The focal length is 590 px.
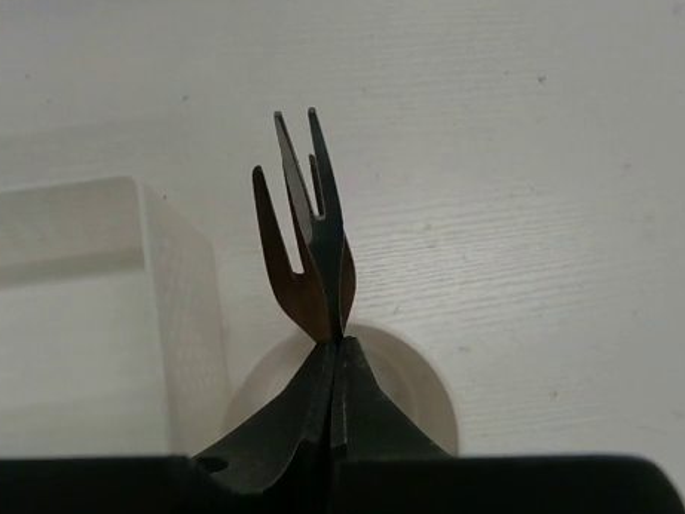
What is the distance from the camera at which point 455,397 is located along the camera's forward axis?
26.2 cm

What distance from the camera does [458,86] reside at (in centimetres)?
28.9

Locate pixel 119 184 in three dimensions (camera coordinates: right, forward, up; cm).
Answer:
(-6.8, 18.3, 2.2)

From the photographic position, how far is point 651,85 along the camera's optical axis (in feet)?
0.958

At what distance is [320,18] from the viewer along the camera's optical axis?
29.4cm

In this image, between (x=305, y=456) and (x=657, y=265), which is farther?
(x=657, y=265)

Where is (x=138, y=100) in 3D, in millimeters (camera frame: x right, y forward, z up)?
(-97, 285, 75)

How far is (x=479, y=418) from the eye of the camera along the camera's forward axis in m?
0.261

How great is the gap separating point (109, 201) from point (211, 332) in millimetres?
72

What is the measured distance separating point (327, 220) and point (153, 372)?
146 millimetres

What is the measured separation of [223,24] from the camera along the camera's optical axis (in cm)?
29.3

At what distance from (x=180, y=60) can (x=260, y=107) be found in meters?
0.046

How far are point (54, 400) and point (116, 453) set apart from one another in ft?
0.118

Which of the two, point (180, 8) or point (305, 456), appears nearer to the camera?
point (305, 456)

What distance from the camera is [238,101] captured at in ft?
0.937

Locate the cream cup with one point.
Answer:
[406, 379]

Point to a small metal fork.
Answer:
[323,198]

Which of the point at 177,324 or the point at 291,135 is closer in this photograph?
the point at 177,324

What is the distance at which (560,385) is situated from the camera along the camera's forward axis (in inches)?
10.39
